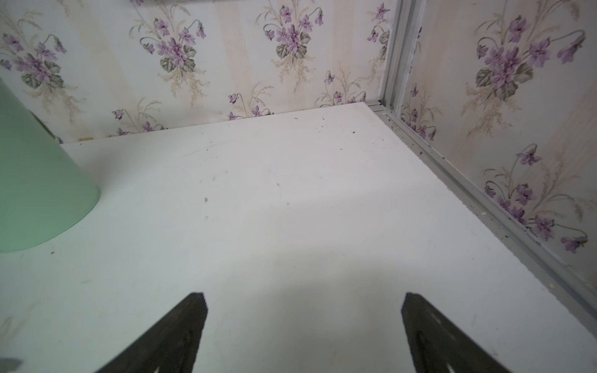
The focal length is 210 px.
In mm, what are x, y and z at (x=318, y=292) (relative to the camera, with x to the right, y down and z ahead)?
(15, 85, 179)

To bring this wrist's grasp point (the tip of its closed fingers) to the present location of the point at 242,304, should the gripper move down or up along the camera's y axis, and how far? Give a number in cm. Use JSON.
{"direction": "down", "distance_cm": 4.3}

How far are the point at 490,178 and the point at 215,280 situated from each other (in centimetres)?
39.6

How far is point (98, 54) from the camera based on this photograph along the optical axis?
372mm

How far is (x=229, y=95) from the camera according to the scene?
44.8 cm

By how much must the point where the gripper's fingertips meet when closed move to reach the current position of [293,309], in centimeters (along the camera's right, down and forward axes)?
(-0.6, 4.4, 7.5)

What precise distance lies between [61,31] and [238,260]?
478mm

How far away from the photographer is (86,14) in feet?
1.119

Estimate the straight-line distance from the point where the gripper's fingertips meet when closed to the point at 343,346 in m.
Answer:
0.086

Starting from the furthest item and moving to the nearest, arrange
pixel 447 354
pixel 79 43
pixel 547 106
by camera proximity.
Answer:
pixel 79 43 > pixel 547 106 > pixel 447 354

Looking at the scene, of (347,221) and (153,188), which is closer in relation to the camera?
(347,221)

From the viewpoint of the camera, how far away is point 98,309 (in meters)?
0.179

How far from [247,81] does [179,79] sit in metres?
0.131

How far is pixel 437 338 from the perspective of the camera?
2.79 inches

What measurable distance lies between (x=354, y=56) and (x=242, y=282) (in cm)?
46.3

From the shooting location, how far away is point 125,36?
1.196ft

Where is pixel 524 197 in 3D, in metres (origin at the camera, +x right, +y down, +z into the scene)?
(0.295, 0.015, 0.275)

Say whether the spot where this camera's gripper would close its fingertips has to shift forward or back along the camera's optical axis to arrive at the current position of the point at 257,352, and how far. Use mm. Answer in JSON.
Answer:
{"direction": "forward", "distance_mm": 56}

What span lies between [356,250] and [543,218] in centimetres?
25.2

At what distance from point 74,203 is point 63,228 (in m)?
0.027

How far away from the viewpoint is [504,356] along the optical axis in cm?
14.2

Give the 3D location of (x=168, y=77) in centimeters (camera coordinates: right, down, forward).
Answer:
(-25.9, -19.7, 40.9)

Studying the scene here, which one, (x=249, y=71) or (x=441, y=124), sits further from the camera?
(x=249, y=71)

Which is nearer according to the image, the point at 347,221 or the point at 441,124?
the point at 347,221

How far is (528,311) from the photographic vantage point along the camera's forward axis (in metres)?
0.159

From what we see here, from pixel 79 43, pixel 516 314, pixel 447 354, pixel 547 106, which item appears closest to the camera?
pixel 447 354

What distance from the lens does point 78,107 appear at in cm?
40.9
